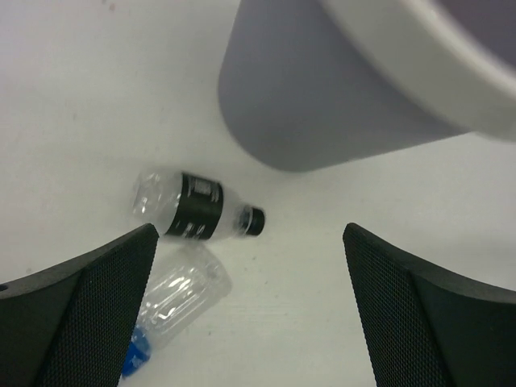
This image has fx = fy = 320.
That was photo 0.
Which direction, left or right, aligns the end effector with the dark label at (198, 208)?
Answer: Left
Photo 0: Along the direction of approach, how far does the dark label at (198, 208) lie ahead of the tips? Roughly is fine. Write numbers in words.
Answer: Four inches
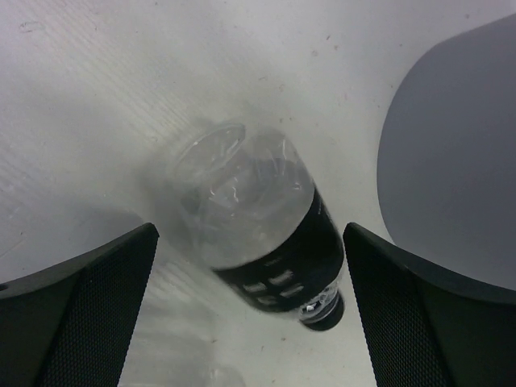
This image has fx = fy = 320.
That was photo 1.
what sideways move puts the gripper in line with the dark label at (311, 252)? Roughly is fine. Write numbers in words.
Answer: One inch right
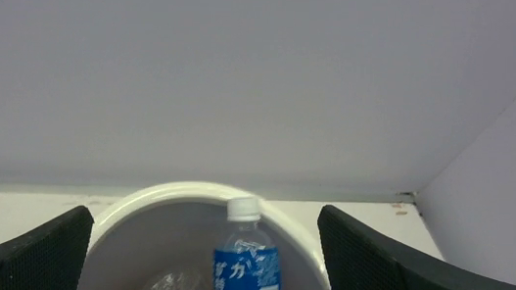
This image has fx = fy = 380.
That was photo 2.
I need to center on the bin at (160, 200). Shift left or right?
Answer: Left
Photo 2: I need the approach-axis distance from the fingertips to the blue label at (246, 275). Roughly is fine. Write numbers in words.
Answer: Three inches
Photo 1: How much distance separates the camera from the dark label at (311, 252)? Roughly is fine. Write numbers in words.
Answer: Five inches
